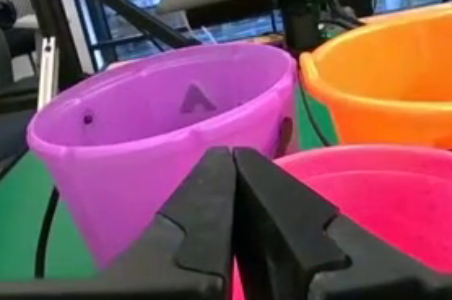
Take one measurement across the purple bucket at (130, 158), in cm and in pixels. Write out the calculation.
Actual size ≈ 16.7 cm
Edges: (61, 192), (286, 53)
Apparent size = √((286 − 61)² + (192 − 53)²) = 264 px
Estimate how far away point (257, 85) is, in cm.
38.5
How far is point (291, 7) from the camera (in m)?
0.737
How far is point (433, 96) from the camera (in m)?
0.371
